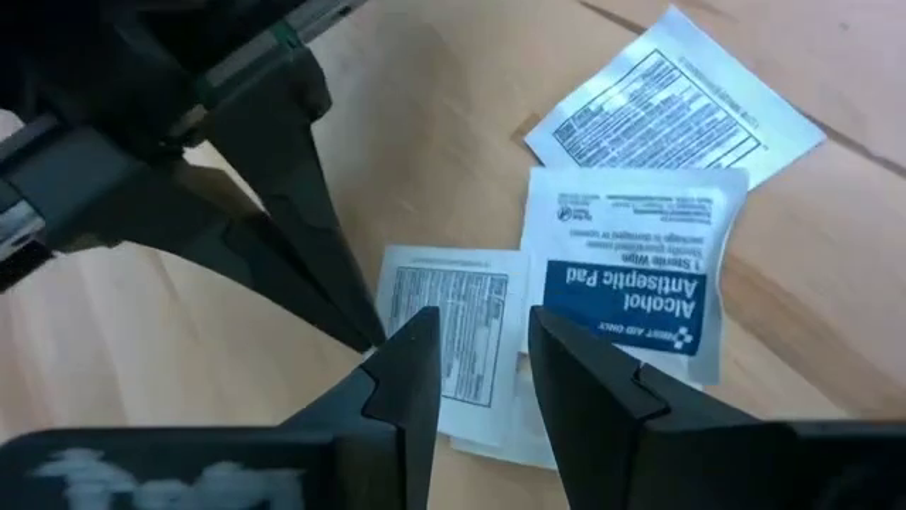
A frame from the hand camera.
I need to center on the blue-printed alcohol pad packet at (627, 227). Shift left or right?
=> Right.
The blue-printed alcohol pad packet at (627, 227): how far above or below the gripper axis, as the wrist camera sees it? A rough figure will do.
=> Up 2 centimeters.
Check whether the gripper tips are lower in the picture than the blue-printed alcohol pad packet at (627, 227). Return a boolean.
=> True.
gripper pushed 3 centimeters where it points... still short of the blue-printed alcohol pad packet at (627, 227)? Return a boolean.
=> False
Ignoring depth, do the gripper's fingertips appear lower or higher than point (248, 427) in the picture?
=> Higher.
